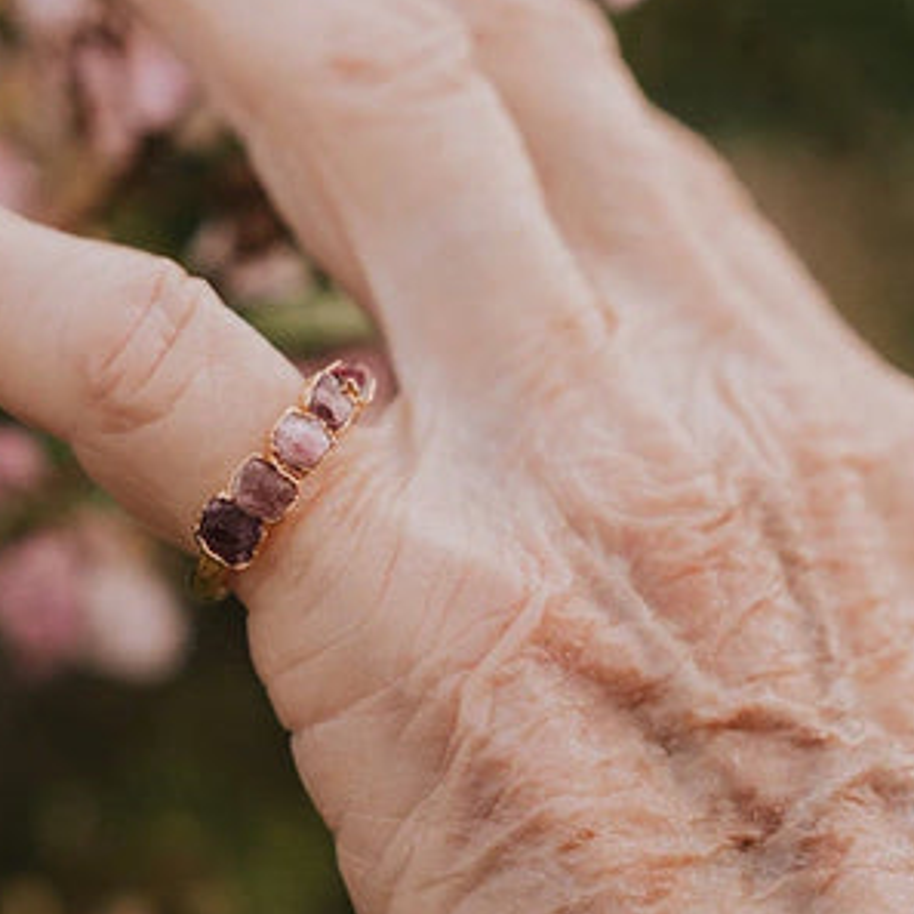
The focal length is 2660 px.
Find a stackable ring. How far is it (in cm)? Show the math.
Location: (275, 475)
Opposite edges: (192, 589), (358, 364)
Size in the image = √((358 − 192)² + (589 − 364)²) = 280 px
Actual size ≈ 2.0 cm
Distance from the camera = focal length × actual size / size in the image = 2660 × 2.0 / 280 = 19.0 cm
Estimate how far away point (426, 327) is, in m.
0.207
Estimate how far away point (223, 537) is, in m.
0.193
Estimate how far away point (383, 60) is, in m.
0.211
